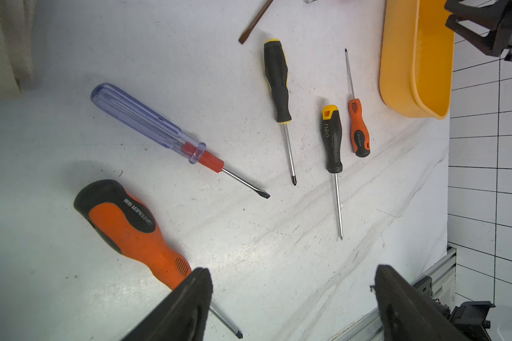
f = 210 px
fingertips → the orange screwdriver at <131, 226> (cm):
11.7
